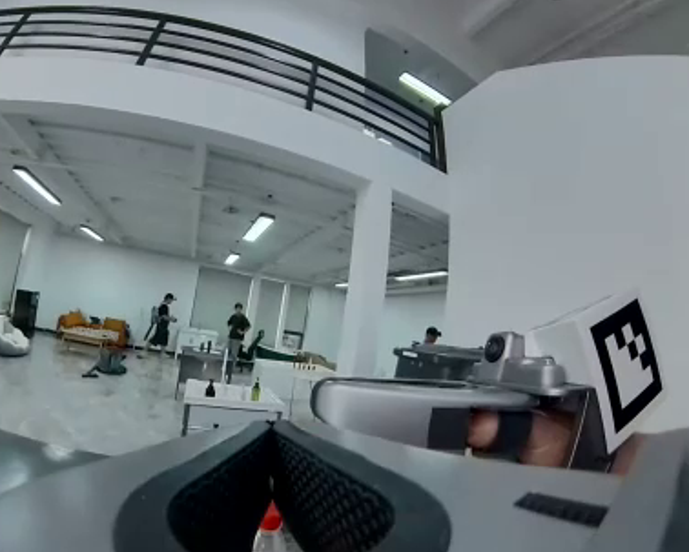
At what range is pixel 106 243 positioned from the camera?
3.86m

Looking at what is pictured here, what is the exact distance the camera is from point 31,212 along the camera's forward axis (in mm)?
3058

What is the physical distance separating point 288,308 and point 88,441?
3.69 metres

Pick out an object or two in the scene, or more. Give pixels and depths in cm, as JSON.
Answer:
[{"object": "bottle", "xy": [267, 545], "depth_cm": 21.4}]

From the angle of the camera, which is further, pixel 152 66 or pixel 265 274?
pixel 265 274

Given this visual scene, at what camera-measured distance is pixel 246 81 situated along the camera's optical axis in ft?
6.55

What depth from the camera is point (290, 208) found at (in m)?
3.41

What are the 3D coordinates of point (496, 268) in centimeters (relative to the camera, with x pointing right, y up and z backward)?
(123.5, 6.5, -222.3)

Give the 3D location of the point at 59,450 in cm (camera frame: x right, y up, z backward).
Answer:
(-167.7, -111.2, -91.6)

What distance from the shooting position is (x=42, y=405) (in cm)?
152.7

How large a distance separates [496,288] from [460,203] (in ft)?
2.92

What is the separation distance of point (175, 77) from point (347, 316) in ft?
7.32

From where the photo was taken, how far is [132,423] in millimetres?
1998

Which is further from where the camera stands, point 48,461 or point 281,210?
point 281,210

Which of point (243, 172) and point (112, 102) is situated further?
point (243, 172)

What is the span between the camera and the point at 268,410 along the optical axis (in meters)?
1.67

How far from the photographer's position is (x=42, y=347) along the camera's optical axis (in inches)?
116.30

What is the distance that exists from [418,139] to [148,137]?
2.75 metres
